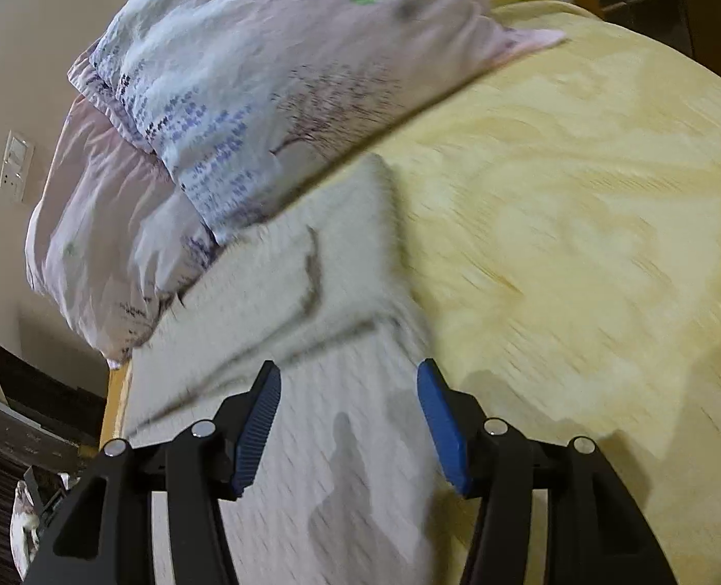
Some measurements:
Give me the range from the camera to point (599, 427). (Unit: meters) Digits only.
0.091
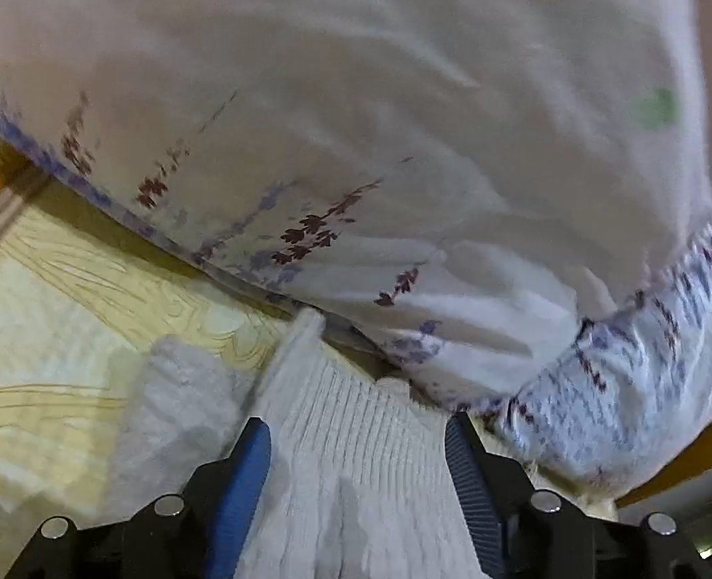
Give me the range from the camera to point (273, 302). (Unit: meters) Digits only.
0.196
